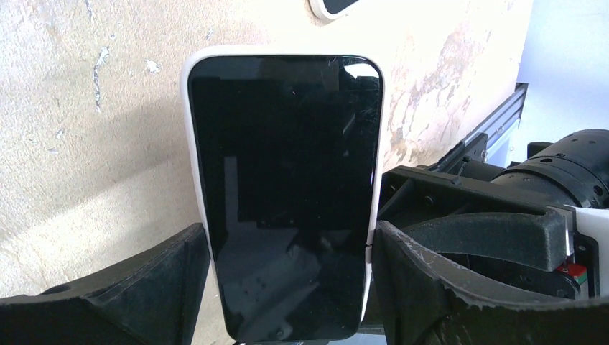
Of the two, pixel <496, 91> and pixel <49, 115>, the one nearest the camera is pixel <49, 115>.
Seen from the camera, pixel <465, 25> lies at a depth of 37.6 cm.
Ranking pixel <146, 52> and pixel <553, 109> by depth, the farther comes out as pixel <553, 109>.
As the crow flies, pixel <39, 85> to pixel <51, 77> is 0.6 cm.
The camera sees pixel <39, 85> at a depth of 13.1 cm.
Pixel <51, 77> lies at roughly 13.2 cm from the camera.
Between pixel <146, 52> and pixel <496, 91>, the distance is 56.2 cm.
